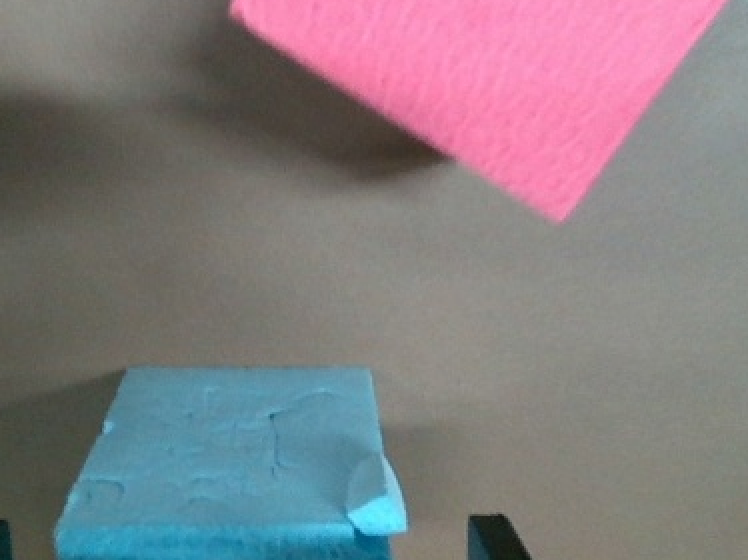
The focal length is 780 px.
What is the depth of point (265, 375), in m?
0.185
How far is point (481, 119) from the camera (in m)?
0.112
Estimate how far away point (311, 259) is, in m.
0.180
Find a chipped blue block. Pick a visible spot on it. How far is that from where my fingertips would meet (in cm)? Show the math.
Where the fingertips would meet: pixel (241, 527), depth ≈ 16.4 cm
Chipped blue block: pixel (233, 517), depth ≈ 13.0 cm
Forward = object depth − fingertip depth = 13.0 − 16.4 = -3.4 cm
Right of the fingertips ≈ 0.1 cm
Down from the fingertips ≈ -1.4 cm
Straight-line distance = √(forward² + right² + down²) = √((-3.4)² + 0.1² + (-1.4)²) = 3.7 cm
